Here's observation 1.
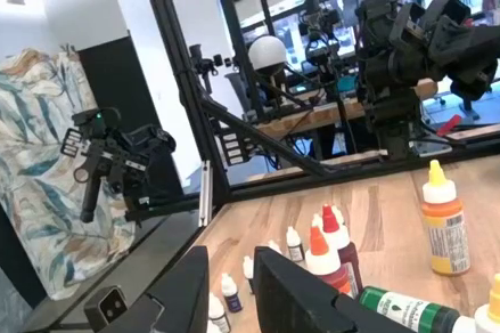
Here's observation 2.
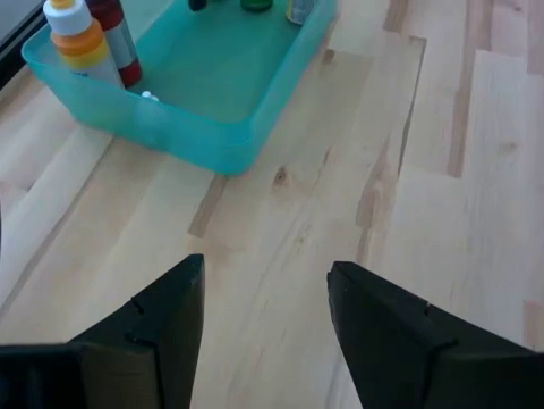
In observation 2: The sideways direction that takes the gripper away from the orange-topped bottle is right.
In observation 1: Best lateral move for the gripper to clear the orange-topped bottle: left.
